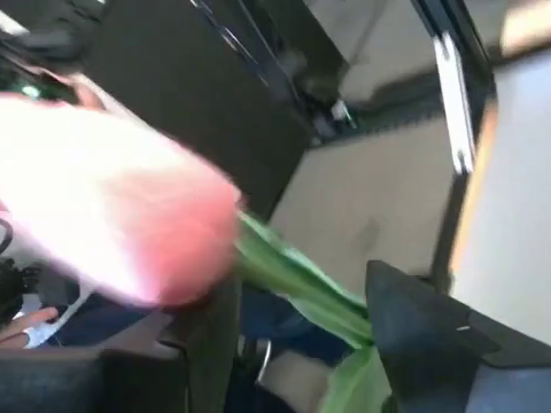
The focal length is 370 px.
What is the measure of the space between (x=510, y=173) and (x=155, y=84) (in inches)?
75.48

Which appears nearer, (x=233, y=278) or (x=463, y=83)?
(x=233, y=278)

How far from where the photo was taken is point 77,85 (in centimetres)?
45.2

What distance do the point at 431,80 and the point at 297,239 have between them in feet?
5.162

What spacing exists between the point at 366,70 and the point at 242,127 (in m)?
1.011

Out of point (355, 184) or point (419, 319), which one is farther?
point (355, 184)

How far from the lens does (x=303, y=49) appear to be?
2.679 m

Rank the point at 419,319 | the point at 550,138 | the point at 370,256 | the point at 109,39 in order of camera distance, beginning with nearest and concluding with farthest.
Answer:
1. the point at 419,319
2. the point at 550,138
3. the point at 370,256
4. the point at 109,39

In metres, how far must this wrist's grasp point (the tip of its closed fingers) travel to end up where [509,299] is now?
0.287

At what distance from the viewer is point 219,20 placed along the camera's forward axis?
2.238 metres

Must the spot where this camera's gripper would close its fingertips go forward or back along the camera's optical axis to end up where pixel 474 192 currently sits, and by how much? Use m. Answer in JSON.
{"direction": "forward", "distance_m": 0.298}

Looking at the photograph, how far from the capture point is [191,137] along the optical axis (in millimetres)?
2086

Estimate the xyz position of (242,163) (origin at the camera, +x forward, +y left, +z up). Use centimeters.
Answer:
(229.9, 20.3, 26.5)

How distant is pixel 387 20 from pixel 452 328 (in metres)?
3.291

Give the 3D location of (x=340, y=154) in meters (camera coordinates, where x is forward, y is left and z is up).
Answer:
(2.329, -0.404, 0.325)

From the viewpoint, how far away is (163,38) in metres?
2.015

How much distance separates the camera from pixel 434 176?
1641 mm

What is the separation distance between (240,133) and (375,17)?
5.652 feet

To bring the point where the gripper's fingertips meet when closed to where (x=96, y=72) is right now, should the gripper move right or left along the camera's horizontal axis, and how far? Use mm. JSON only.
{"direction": "left", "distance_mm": 876}

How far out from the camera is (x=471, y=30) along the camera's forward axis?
16.68 inches

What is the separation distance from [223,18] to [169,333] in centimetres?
249.8

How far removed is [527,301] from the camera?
305mm

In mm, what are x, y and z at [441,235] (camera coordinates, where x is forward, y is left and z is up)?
(406, -181, -32)

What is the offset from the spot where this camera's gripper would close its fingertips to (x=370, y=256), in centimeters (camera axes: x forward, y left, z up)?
(150.4, -40.0, -19.8)

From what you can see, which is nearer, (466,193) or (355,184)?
(466,193)

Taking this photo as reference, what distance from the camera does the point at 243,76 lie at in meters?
2.337

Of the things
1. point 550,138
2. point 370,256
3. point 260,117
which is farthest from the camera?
point 260,117
